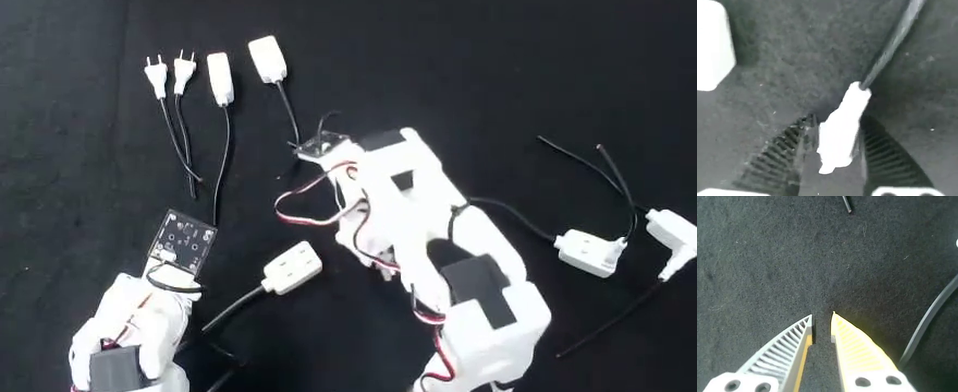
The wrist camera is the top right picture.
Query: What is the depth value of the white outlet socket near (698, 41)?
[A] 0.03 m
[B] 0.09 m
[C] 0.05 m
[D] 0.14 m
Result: [B]
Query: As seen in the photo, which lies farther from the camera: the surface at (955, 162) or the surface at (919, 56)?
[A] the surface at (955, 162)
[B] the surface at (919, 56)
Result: [A]
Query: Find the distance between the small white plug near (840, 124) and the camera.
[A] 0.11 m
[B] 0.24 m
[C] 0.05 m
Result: [A]
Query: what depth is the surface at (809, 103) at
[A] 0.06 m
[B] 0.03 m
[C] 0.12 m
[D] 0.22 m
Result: [C]
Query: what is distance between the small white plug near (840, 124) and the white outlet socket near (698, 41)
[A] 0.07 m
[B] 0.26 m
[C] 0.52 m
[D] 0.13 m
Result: [A]
